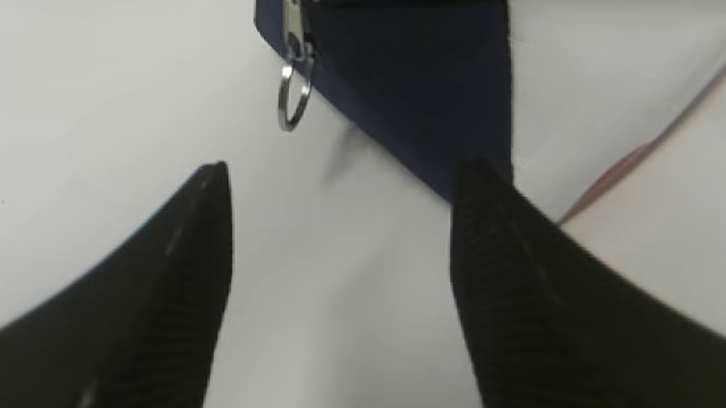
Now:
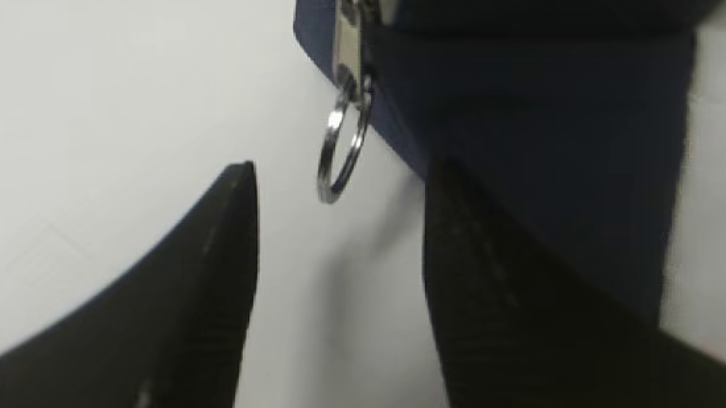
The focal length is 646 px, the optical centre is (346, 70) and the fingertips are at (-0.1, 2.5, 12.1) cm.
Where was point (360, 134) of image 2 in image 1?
[308, 87]
